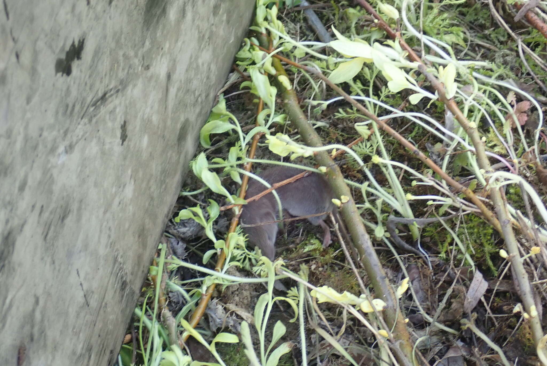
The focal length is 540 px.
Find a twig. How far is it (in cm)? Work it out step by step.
Pixel: (403, 140)
Edges: (260, 48), (500, 225)
Span in pixels = sqrt((500 - 260)^2 + (225 - 48)^2) = 298 px
Real span ≈ 17.1 cm
Depth = focal length * real span / span in pixels = 540 * 17.1 / 298 = 31.0 cm
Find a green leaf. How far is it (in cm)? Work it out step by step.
Pixel: (352, 49)
Edges: (328, 42), (372, 53)
Span in pixels = sqrt((372 - 328)^2 + (53 - 42)^2) = 45 px
Real span ≈ 2.4 cm
Depth = focal length * real span / span in pixels = 540 * 2.4 / 45 = 28.8 cm
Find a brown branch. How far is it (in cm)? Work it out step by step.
Pixel: (231, 230)
Edges: (185, 340), (262, 100)
Span in pixels = sqrt((262 - 185)^2 + (340 - 100)^2) = 252 px
Real span ≈ 15.3 cm
Depth = focal length * real span / span in pixels = 540 * 15.3 / 252 = 32.8 cm
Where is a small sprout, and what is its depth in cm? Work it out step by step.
Pixel: (286, 146)
Edges: (266, 138), (312, 154)
Span in pixels = sqrt((312 - 266)^2 + (154 - 138)^2) = 49 px
Real span ≈ 2.6 cm
Depth = focal length * real span / span in pixels = 540 * 2.6 / 49 = 28.7 cm
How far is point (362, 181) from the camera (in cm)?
37.6
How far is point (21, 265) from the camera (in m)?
0.223
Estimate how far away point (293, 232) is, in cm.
37.1
